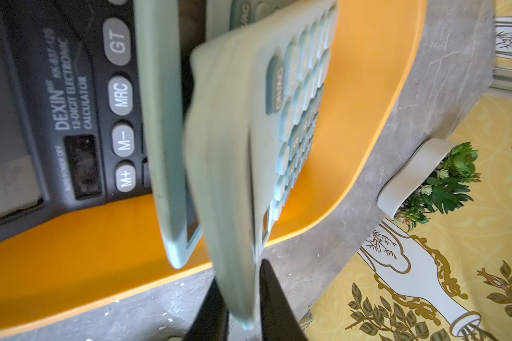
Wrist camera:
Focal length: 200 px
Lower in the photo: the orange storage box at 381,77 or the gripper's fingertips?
The gripper's fingertips are lower in the photo.

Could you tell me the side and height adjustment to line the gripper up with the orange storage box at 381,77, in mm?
The sideways and vertical offset from the gripper's axis to the orange storage box at 381,77 is 94 mm right and 73 mm up.

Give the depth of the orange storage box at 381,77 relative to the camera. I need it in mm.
The estimated depth of the orange storage box at 381,77 from the camera is 135 mm.

